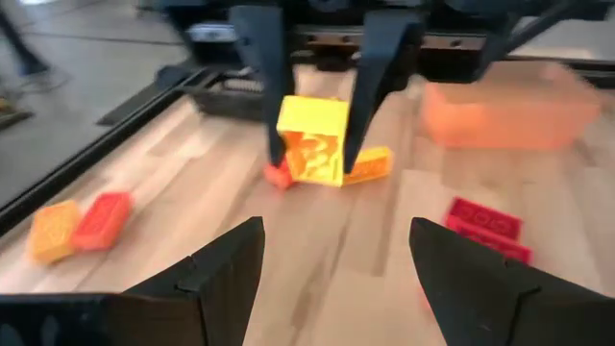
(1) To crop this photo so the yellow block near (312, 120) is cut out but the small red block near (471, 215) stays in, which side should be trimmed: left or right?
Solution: left
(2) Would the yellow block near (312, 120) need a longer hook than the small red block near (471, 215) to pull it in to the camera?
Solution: no
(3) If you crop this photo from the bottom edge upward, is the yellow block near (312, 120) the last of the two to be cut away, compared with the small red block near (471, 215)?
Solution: yes
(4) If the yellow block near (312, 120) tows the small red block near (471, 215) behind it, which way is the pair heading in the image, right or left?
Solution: left
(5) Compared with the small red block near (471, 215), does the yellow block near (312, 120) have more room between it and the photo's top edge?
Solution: no
